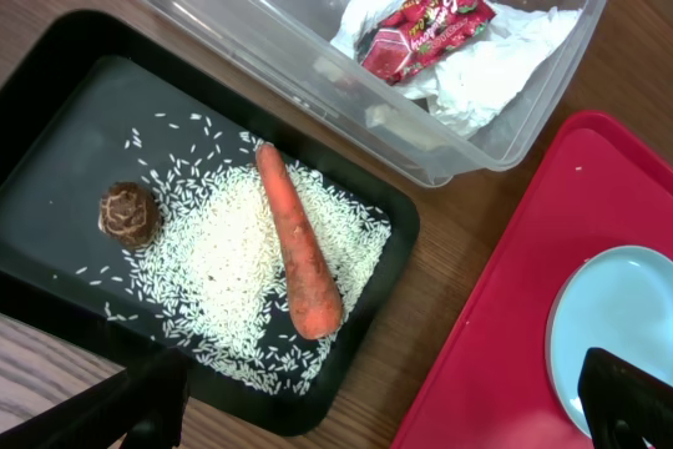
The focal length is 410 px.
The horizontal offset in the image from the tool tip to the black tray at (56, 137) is twenty-three centimetres left.
